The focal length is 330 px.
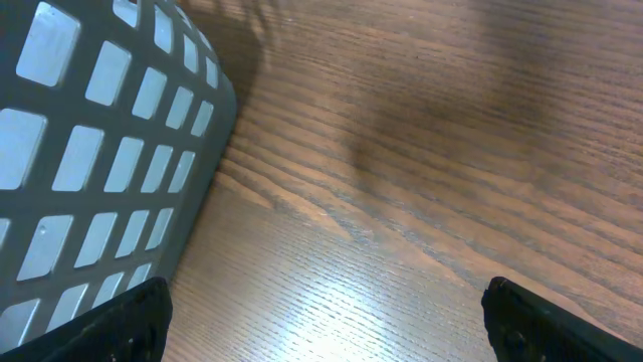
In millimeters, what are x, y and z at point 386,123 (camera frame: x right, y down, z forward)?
(41, -38, 213)

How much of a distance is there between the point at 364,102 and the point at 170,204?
0.136m

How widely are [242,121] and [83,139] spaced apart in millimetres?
128

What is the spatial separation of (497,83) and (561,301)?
13.1cm

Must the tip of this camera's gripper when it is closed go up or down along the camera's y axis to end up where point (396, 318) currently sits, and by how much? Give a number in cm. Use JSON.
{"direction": "down", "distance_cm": 5.0}

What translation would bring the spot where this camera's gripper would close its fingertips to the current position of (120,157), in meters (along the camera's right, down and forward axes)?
(-0.083, -0.044, 0.038)

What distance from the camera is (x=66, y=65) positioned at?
100mm

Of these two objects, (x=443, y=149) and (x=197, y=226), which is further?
(x=197, y=226)

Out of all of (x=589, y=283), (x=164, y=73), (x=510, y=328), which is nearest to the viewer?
(x=510, y=328)

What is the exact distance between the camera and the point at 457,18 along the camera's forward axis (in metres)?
0.208

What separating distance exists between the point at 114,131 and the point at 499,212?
0.201 metres

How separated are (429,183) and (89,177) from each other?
17.4cm

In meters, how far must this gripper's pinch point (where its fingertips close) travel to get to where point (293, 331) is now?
0.136

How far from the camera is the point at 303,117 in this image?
0.741ft

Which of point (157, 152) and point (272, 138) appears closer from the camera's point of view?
point (157, 152)

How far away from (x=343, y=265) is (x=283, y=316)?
53 millimetres

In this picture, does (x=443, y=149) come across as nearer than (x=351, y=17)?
Yes

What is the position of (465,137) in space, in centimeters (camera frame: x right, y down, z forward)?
(8.8, -2.8, 20.1)

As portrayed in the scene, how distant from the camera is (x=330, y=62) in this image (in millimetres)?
225

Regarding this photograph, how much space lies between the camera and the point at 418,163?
0.206 meters

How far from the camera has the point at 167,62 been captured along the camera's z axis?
0.143 meters

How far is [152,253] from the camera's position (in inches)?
7.38

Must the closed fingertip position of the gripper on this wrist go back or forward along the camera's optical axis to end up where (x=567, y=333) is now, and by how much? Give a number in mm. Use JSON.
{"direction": "back", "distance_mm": 32}

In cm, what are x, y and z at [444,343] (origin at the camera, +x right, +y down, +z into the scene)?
(7.2, 9.6, 19.3)

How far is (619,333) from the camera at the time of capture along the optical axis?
0.571 feet

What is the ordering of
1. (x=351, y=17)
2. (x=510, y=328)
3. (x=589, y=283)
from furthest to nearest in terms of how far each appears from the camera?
(x=351, y=17), (x=589, y=283), (x=510, y=328)

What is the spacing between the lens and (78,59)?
10.3 cm
